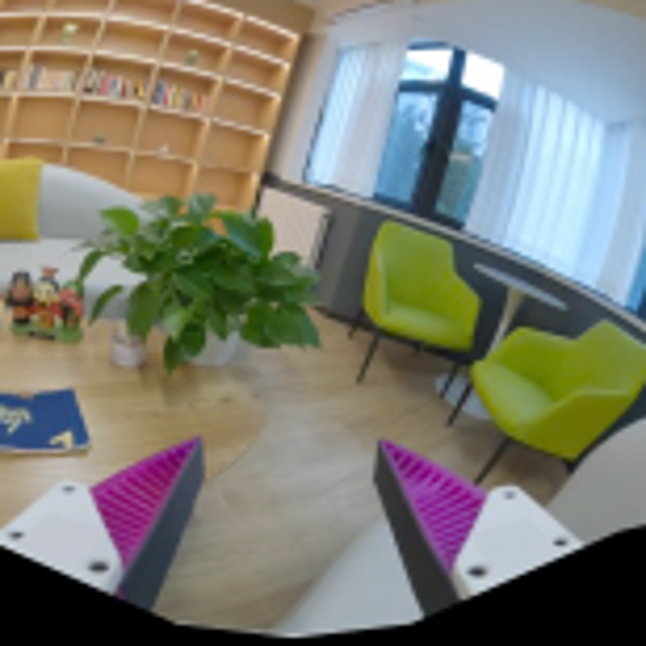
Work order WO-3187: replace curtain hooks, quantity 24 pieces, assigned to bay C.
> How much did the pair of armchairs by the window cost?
The photo can't show what the armchairs cost.
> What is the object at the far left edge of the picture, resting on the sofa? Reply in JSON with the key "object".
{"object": "cushion"}
> Camera-to-wooden floor seen at (278, 425) range, in meters? Return JSON.
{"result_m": 1.39}
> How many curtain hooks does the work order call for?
24 pieces
> Depth of the leafy green plant seen at (203, 274) from the viewer, in meters? Return JSON.
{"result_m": 0.55}
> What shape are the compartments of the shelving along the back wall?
Roughly rectangular
